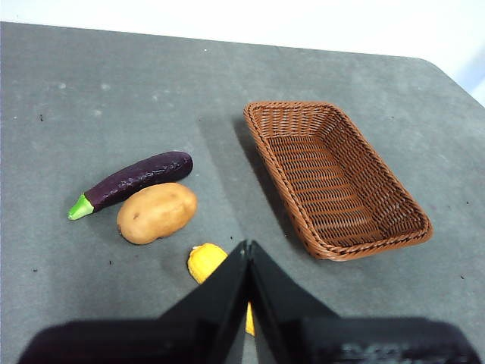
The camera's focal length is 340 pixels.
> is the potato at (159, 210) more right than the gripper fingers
No
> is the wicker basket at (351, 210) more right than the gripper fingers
Yes
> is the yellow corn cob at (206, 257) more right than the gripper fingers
No
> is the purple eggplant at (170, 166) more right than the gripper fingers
No
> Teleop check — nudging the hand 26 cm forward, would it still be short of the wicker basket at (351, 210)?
Yes
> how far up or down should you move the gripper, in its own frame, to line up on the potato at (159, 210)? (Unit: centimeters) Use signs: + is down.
9.1
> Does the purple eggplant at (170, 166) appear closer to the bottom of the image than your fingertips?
No
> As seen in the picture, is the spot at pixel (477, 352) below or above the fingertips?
Below
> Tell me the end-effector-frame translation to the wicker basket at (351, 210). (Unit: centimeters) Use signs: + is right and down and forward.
[15.8, 15.3, 36.4]
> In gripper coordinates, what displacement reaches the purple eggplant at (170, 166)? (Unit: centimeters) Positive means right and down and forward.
[-10.3, 6.9, 32.2]
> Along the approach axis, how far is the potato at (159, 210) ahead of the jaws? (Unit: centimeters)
23.3
